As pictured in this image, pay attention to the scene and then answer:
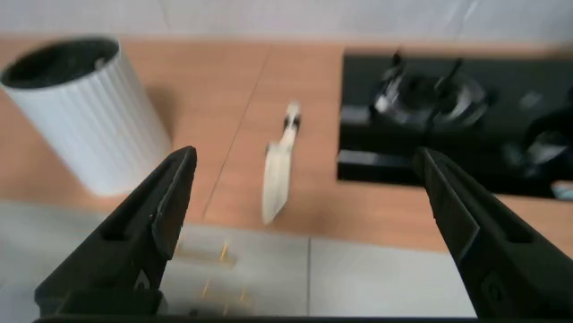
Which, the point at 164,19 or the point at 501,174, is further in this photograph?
the point at 164,19

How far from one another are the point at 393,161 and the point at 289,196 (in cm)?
19.2

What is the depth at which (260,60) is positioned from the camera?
0.76 metres

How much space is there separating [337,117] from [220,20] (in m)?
0.48

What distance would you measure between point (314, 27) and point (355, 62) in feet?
0.61

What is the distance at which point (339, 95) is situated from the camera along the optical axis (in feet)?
2.10

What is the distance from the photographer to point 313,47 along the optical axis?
793 mm

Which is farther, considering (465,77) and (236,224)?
(465,77)

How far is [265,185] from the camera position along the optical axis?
1.563 ft

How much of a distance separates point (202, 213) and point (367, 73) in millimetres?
485

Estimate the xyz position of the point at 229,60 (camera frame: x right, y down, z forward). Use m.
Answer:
(-0.145, -0.258, 0.762)

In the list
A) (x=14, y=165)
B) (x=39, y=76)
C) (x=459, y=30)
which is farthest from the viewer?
(x=459, y=30)

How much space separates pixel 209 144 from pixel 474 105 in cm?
53.3

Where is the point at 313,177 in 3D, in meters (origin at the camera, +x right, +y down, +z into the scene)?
(0.047, 0.029, 0.496)

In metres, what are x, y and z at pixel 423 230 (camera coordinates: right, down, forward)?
(0.200, 0.102, 0.426)

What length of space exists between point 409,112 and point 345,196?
0.799ft

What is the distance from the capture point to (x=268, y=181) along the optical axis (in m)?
0.48

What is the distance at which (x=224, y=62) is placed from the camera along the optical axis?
760 millimetres

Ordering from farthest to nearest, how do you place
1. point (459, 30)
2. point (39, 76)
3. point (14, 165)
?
point (459, 30), point (14, 165), point (39, 76)

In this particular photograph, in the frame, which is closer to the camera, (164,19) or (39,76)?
(39,76)

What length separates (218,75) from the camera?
718 millimetres

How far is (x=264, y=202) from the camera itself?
46.0cm

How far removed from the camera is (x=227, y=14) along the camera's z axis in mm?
816
